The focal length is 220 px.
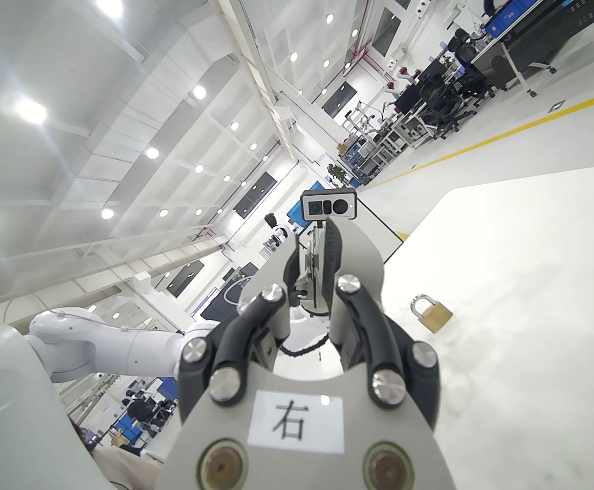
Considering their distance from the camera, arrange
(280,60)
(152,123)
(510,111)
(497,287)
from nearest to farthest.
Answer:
(497,287) → (510,111) → (152,123) → (280,60)

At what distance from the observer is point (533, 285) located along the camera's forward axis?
268 millimetres

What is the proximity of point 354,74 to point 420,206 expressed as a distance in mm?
5367

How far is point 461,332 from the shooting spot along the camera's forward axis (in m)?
0.312

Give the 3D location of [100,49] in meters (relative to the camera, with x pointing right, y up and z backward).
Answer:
(-2.158, 1.961, -2.055)

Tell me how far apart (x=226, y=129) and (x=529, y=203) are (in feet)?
17.577

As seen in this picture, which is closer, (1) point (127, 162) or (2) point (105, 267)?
(1) point (127, 162)

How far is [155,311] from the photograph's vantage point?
16.700 ft

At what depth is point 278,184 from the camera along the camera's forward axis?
6.447 m

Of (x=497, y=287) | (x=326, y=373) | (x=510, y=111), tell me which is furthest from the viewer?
(x=510, y=111)

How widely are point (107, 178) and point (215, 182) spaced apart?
2749 millimetres

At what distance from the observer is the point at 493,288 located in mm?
315

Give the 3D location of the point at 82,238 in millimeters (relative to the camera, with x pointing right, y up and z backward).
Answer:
(-3925, -61, -3650)

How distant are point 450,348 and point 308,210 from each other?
0.919 feet

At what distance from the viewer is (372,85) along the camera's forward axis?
613.3 centimetres

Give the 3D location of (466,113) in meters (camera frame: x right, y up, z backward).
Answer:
(2.788, 2.084, -3.712)

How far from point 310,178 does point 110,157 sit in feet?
15.119

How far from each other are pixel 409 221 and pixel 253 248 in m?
4.555

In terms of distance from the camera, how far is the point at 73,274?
3947 millimetres

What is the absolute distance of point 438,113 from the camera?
12.268 feet

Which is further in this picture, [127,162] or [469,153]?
[127,162]

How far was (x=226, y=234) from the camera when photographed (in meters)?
6.639

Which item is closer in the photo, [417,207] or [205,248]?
[417,207]
